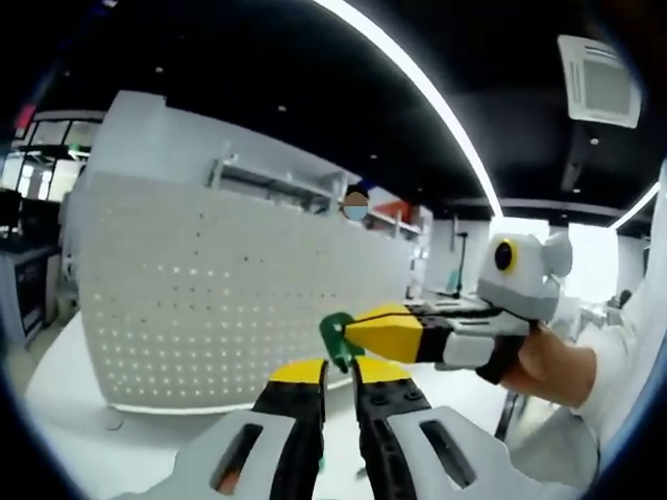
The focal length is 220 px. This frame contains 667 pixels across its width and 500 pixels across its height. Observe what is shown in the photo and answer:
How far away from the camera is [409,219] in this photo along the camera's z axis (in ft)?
16.386

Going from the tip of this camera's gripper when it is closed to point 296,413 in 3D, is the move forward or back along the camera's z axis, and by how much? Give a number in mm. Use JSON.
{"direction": "back", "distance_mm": 62}

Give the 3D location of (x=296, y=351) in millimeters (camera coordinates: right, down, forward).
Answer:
(-75, 182, 384)

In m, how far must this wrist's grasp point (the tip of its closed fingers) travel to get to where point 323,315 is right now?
0.301

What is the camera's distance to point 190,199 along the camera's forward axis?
246 mm

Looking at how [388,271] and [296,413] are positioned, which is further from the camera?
[388,271]

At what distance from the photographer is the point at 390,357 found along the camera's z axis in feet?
0.405

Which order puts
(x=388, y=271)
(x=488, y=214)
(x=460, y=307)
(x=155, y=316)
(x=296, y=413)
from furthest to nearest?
(x=488, y=214)
(x=388, y=271)
(x=155, y=316)
(x=460, y=307)
(x=296, y=413)

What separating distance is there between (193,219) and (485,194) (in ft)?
17.051

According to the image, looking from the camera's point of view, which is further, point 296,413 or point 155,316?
point 155,316

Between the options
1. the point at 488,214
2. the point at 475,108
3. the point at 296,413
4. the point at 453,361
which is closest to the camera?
the point at 296,413

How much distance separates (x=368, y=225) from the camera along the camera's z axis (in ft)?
12.901

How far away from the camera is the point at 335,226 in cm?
41.5

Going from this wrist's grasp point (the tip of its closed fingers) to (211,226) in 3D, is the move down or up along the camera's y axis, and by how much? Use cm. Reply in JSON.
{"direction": "up", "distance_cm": 8.9}

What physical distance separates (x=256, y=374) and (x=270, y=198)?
2738 millimetres

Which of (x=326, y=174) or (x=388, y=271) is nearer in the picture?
(x=388, y=271)

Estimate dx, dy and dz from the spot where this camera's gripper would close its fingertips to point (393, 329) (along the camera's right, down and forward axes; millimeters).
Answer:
(37, -5, 0)

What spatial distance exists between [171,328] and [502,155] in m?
4.057

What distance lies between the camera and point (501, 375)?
13.9 centimetres

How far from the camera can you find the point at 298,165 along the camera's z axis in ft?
10.062

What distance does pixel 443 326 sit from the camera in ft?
0.396

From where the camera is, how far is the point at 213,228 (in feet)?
0.899

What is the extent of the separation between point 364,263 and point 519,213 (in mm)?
5638

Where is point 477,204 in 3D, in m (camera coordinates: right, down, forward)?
(3.403, -1.202, 4.466)

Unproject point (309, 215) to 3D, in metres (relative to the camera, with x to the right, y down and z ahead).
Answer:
(-0.047, -0.068, 0.375)

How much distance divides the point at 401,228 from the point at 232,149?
3.409 meters

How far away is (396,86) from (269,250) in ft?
7.668
